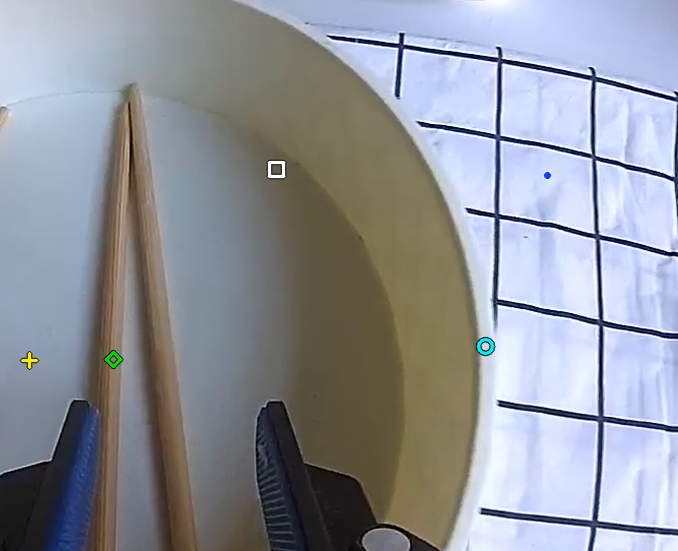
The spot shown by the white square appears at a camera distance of two hundred twenty-eight millimetres.
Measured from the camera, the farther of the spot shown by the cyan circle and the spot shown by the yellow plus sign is the spot shown by the yellow plus sign.
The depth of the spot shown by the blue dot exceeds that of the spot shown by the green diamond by seventy-five millimetres.
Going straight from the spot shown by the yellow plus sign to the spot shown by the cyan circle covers one hundred forty-four millimetres.
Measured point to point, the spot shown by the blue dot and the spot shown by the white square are one hundred twenty millimetres apart.
